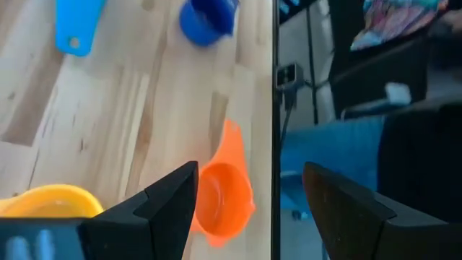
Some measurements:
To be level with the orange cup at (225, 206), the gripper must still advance 15.8cm.
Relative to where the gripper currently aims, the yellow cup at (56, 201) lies 16.0cm left and 6.7cm down.
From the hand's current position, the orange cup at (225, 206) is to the left.
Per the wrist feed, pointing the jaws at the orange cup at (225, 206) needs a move down.
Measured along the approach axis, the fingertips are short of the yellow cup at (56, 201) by 6.8cm.
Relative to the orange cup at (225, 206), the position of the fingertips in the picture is higher.
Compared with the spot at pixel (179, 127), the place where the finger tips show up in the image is lower.
